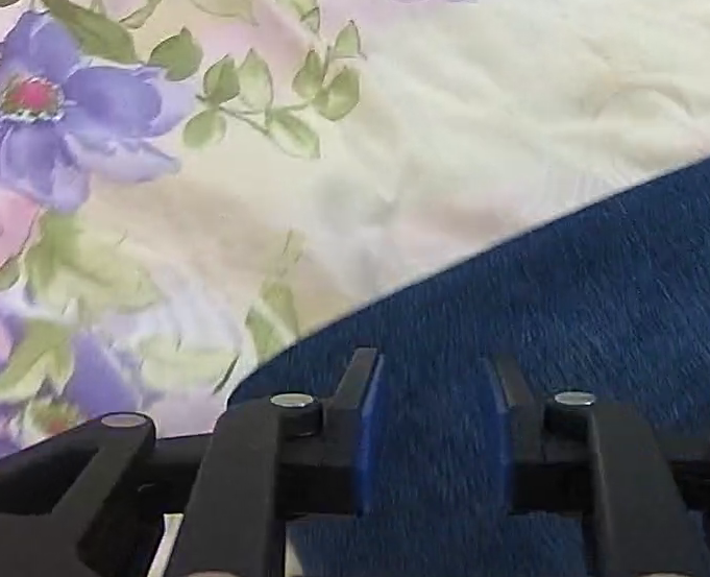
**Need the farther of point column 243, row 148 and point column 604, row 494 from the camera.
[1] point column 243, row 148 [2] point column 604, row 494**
1

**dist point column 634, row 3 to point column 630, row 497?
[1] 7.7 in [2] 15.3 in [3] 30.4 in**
2

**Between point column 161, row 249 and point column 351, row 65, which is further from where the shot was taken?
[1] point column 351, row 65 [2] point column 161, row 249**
1

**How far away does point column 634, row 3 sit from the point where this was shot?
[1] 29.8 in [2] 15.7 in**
2

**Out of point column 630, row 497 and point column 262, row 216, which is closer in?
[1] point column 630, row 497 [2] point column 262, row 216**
1

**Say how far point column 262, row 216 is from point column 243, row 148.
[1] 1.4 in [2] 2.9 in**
1

